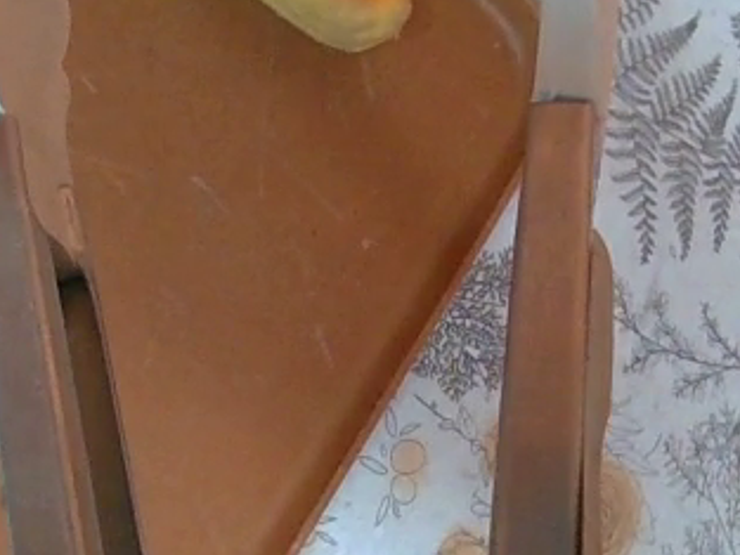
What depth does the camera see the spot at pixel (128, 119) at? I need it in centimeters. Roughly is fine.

25 centimeters.

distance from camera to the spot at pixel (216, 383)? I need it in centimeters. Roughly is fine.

25 centimeters.

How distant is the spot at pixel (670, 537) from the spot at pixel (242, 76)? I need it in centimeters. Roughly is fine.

22 centimeters.

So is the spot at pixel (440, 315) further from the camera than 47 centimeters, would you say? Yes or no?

No.

